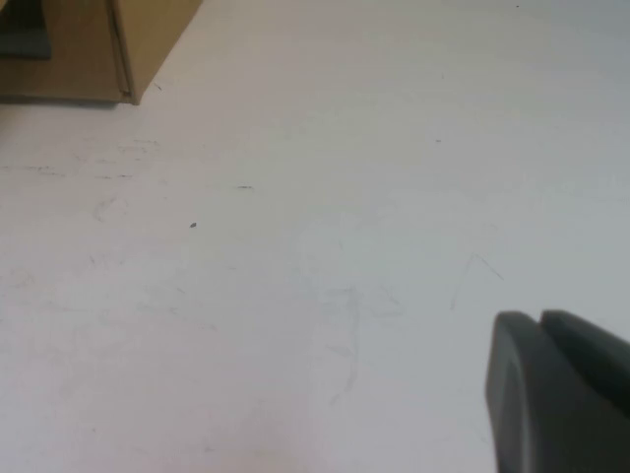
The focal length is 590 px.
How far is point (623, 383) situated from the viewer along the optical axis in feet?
0.265

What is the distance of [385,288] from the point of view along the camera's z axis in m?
0.310

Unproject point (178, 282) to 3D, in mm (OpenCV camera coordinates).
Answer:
(-67, 20, 312)

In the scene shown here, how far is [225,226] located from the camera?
348mm

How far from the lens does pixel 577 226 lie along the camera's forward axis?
13.81 inches

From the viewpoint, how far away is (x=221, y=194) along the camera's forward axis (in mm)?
371

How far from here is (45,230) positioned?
34.4cm

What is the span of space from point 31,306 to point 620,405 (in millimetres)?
288

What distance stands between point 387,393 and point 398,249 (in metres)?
0.097

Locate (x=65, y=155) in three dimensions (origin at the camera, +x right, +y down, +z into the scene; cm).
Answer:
(-16.2, -5.9, 40.3)

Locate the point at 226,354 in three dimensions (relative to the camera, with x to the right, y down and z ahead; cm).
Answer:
(-3.7, 5.2, 27.6)

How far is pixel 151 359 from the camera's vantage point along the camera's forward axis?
0.274 meters

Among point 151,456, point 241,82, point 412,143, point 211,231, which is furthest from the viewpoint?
point 241,82

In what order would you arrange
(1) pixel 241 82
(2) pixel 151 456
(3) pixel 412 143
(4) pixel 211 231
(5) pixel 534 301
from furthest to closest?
(1) pixel 241 82
(3) pixel 412 143
(4) pixel 211 231
(5) pixel 534 301
(2) pixel 151 456

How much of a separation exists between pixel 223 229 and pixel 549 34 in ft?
1.337

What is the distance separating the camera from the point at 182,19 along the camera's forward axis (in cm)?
55.5

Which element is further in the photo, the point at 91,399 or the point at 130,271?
the point at 130,271

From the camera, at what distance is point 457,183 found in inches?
15.08

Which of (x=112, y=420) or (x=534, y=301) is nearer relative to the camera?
(x=112, y=420)

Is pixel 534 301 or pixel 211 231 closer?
pixel 534 301

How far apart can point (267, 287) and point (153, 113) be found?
206 millimetres

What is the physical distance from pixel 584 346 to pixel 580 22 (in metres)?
0.603
